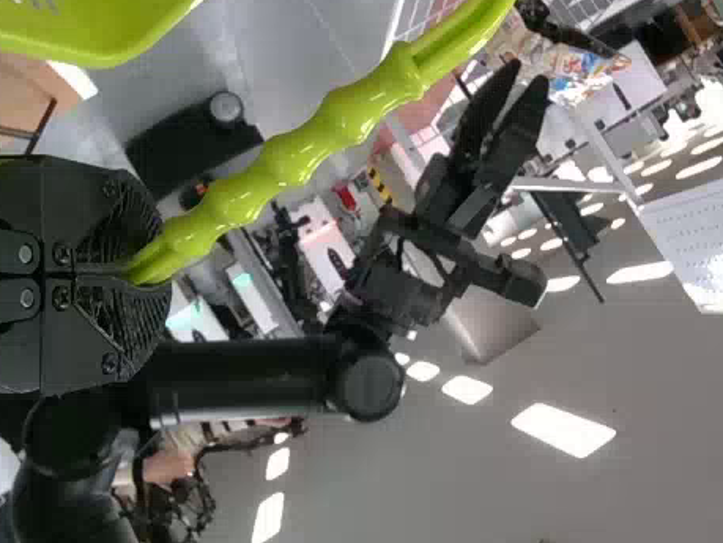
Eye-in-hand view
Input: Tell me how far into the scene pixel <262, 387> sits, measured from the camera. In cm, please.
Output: around 54.8cm
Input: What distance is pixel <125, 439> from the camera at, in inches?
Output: around 20.3in
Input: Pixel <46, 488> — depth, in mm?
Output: around 495mm
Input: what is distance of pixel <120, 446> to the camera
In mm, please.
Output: around 512mm
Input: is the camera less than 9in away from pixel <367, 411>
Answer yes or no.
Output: no
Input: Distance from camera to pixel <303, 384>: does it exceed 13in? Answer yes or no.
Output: yes
